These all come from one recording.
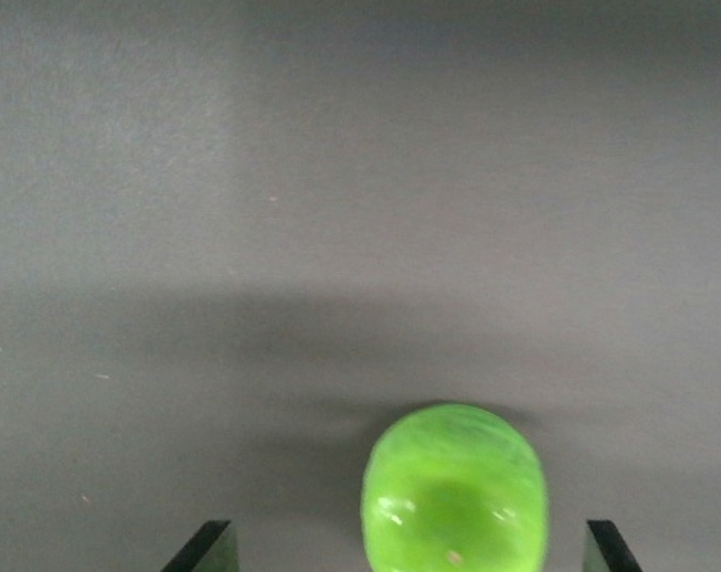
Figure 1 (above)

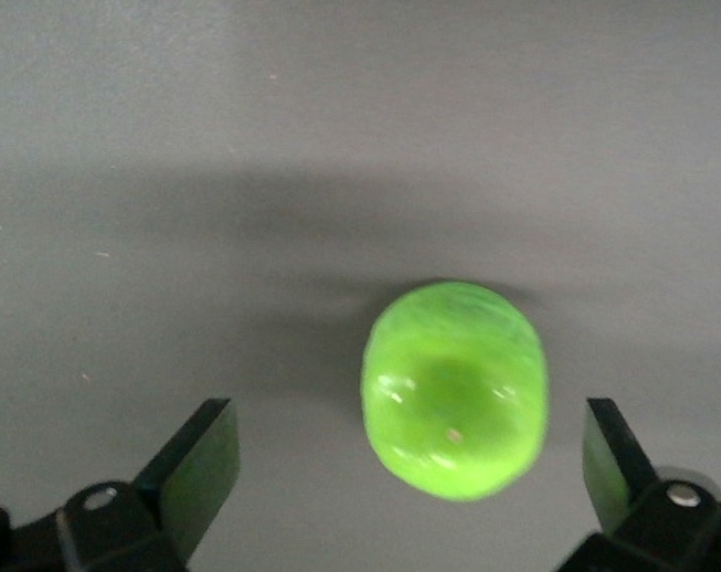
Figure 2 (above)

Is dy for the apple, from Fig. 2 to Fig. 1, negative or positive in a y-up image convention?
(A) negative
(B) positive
(A) negative
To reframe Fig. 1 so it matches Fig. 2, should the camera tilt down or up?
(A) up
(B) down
(B) down
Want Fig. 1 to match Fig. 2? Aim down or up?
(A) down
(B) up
(A) down
